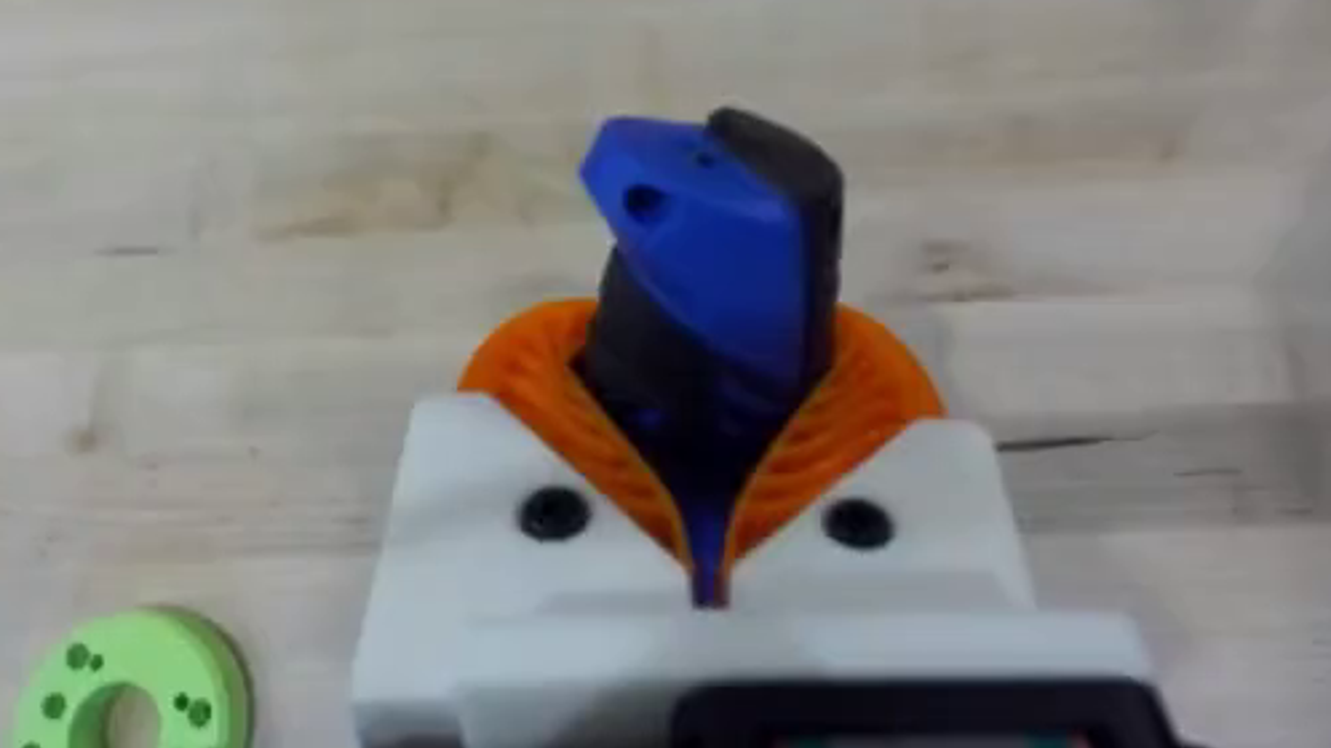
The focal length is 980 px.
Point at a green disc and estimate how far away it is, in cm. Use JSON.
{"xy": [156, 653], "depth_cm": 38.7}
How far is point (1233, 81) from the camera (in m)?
0.411
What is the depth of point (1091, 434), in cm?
38.6
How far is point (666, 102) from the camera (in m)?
0.440
